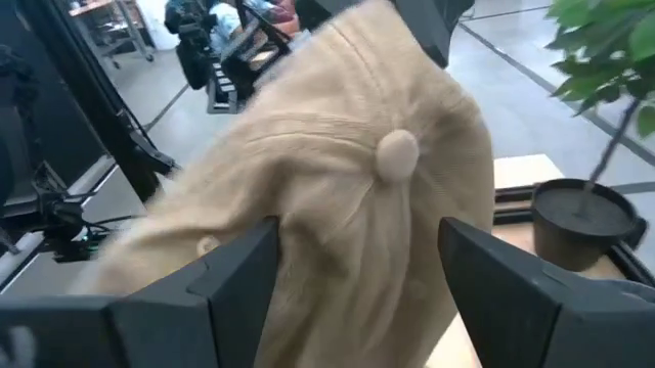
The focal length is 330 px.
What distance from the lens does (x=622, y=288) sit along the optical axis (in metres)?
0.41

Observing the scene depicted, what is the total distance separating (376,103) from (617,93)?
0.32 metres

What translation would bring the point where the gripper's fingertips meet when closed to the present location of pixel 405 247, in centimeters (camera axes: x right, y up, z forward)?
(1.8, -0.5, 0.9)

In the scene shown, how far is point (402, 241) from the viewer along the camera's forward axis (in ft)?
0.38

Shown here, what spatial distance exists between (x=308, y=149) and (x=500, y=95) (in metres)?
3.07

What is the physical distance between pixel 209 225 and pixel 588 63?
13.92 inches

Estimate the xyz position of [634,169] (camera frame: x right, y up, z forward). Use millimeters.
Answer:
(1668, 67, 1779)

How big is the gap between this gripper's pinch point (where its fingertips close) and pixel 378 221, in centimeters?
0.9

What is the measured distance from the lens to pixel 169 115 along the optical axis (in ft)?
10.81

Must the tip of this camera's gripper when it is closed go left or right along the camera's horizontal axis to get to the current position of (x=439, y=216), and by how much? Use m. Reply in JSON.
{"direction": "right", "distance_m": 0.032}

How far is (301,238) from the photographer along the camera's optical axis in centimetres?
10.5

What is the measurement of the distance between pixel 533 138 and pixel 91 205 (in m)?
3.10

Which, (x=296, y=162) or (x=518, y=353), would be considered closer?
(x=518, y=353)

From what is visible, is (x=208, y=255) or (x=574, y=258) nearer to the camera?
(x=208, y=255)

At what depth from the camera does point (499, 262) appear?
7.4 cm

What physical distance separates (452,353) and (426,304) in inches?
15.26

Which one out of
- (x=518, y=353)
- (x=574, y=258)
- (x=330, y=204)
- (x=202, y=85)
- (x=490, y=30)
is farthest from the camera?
(x=490, y=30)

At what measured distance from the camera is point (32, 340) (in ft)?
0.12

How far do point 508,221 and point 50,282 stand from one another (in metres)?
2.41

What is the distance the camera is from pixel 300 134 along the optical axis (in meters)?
0.10

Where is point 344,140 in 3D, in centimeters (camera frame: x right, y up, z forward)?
(0.6, 1.3, 10.5)

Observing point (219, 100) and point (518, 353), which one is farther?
point (219, 100)

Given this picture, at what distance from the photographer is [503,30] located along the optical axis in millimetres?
3814

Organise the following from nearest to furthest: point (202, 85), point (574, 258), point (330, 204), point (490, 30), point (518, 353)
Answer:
point (518, 353), point (330, 204), point (574, 258), point (202, 85), point (490, 30)

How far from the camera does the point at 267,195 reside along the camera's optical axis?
10.6cm

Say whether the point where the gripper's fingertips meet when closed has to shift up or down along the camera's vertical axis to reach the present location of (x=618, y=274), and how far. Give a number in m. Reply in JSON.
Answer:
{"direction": "down", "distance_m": 0.114}

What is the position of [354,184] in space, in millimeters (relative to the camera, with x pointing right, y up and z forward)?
(9, -1, 106)
